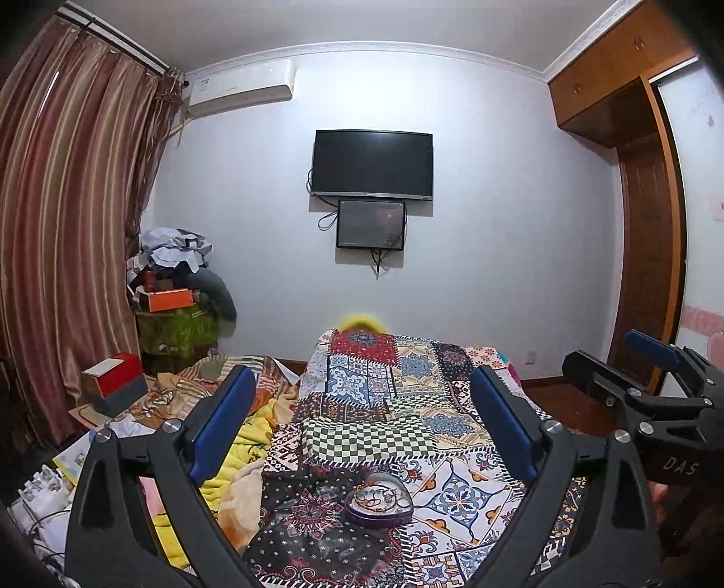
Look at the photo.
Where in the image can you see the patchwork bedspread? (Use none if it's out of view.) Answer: (389, 389)
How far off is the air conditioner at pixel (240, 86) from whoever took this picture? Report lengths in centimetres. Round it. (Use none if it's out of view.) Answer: 141
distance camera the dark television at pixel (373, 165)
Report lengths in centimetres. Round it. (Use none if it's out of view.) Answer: 155
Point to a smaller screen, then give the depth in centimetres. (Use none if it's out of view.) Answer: (371, 225), 159cm
